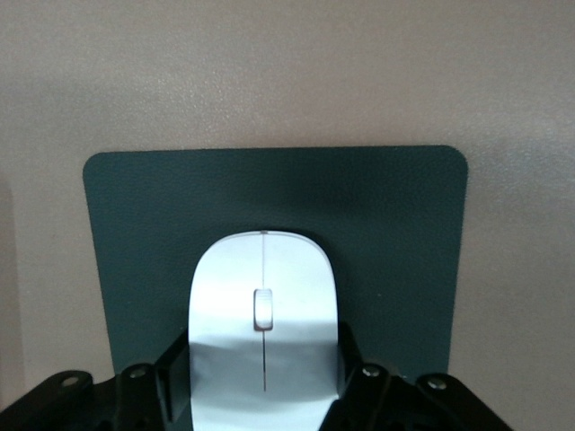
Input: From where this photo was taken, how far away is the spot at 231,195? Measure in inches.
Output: around 5.9 inches
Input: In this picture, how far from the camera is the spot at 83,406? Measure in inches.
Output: around 3.9 inches
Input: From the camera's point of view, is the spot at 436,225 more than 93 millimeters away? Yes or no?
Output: yes
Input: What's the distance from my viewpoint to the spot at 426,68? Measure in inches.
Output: around 5.3 inches
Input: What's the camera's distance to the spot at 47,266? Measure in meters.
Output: around 0.161 meters
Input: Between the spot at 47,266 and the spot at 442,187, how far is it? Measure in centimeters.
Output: around 18.1 centimeters
